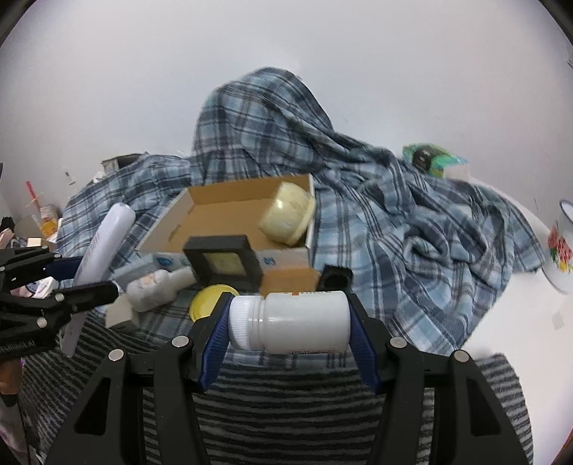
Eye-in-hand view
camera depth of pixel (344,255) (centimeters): 28
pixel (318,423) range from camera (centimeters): 11
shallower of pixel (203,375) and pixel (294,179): pixel (203,375)
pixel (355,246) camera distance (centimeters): 28
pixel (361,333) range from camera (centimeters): 8
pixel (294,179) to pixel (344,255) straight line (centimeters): 17
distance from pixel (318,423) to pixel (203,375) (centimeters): 10
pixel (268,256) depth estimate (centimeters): 25
